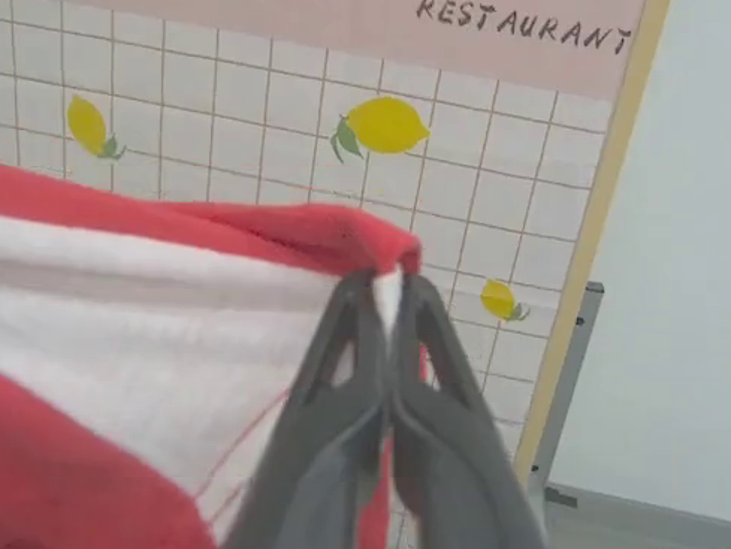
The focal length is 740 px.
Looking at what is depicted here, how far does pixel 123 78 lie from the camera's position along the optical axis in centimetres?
67.9

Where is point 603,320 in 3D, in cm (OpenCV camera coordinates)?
(27.9, 5.4, 87.8)

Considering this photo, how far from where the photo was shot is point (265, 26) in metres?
0.636

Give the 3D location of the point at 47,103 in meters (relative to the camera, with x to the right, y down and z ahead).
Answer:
(-0.310, -0.166, 0.703)

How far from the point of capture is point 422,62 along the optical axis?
0.626 meters

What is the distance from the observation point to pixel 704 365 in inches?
34.61

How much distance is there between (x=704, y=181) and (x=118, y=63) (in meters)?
0.612

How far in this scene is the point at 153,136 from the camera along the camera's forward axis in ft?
2.291

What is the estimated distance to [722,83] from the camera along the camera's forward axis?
74.3 centimetres

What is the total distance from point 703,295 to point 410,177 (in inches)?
15.73

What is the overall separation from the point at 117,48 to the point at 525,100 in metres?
0.374

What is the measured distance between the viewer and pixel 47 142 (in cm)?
72.1

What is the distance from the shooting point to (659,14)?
1.907 ft

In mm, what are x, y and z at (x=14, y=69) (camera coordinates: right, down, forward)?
(-339, -197, 694)

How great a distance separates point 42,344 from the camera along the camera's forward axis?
5.33 inches

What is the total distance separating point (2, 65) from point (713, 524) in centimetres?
99.5

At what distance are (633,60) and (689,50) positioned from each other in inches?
7.21

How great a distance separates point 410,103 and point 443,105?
0.029m
